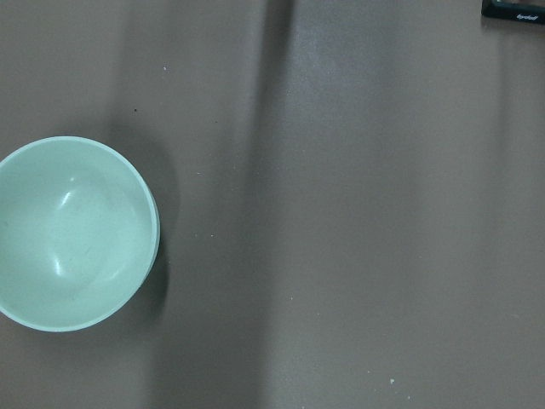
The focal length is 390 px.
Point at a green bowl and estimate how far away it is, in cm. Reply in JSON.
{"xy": [80, 216], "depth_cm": 33.4}
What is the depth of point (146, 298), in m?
0.33
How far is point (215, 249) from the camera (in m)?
0.33
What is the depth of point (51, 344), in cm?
32.5
